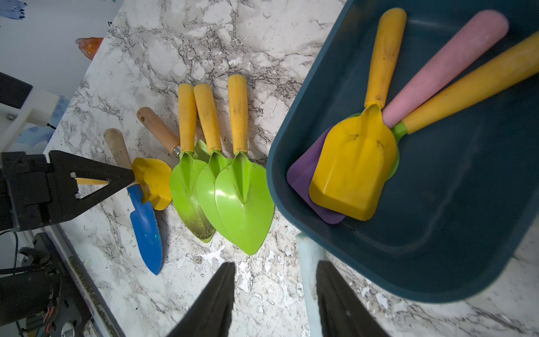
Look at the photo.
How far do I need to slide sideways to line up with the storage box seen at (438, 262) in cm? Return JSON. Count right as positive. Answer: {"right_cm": 12.6}
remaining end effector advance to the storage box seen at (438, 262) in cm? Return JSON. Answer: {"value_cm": 3.7}
